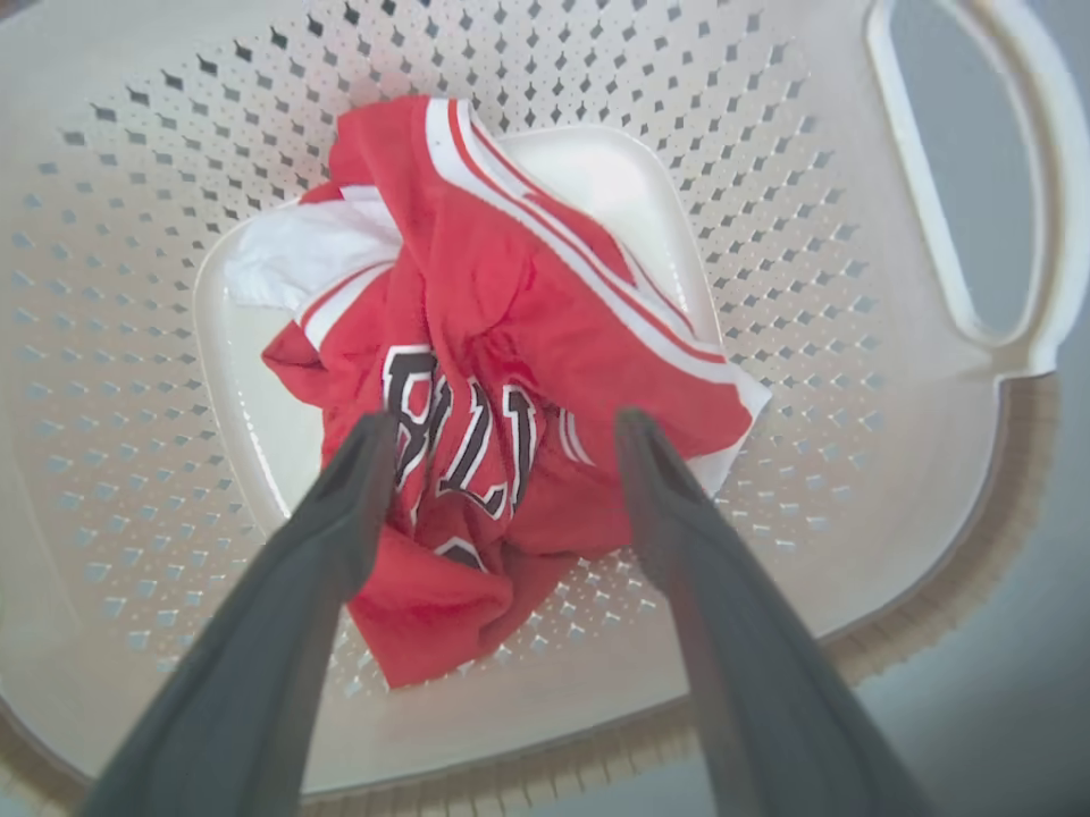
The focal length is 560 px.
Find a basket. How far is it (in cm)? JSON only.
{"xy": [815, 284], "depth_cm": 20.2}
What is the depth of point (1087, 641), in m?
0.298
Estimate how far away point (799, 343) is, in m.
0.216
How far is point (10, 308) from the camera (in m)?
0.181
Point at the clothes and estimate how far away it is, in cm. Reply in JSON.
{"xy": [496, 284], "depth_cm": 17.1}
